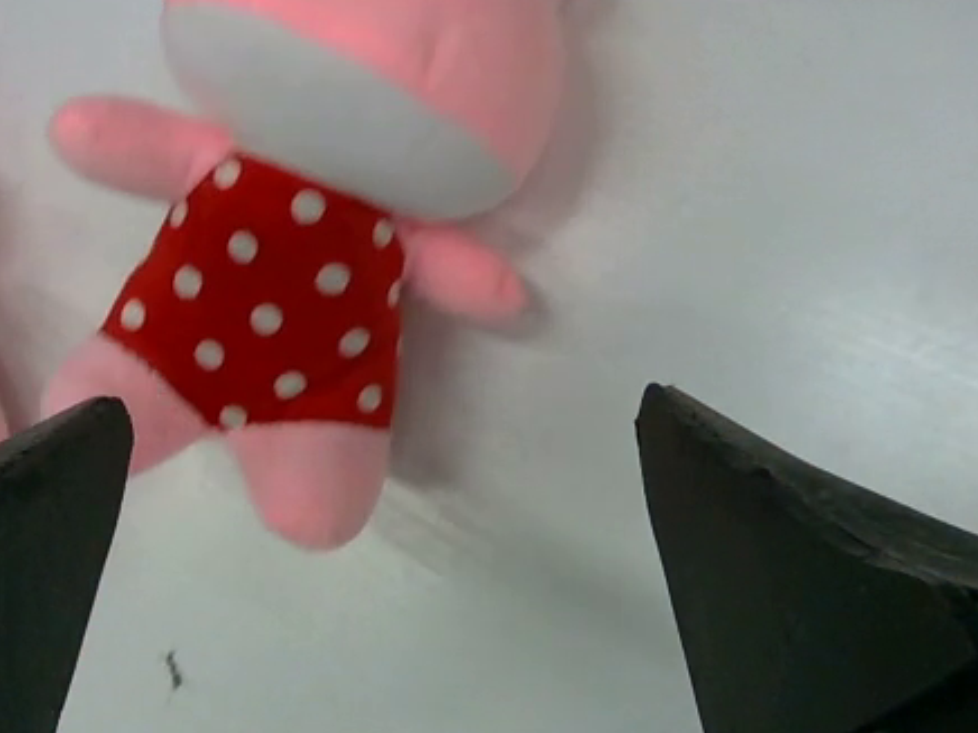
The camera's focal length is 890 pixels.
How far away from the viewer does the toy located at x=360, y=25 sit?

20.1 cm

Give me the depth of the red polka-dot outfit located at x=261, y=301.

22.7 cm

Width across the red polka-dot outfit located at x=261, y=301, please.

7.2 cm

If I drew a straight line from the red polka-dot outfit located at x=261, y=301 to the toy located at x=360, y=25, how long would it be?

7.3 cm

